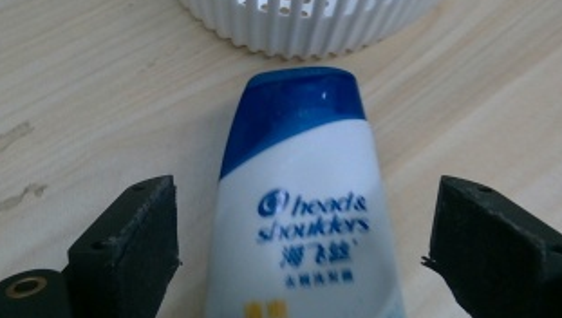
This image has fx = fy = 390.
[request] What is the depth separation between the point at [454, 257] and the point at [188, 308], the farther of the two (millimetres)?
[reply] 45 mm
[request] Work out how far the point at [31, 197] is from the point at [18, 85]. Give it in millimetres.
[reply] 50 mm
[request] Is the point at [217, 284] nearer the camera than the point at [51, 210], or is it the reverse?
[reply] the point at [217, 284]
[request] Looking at this photo, what's the depth of the point at [391, 6] (millimetres)?
[reply] 148 mm
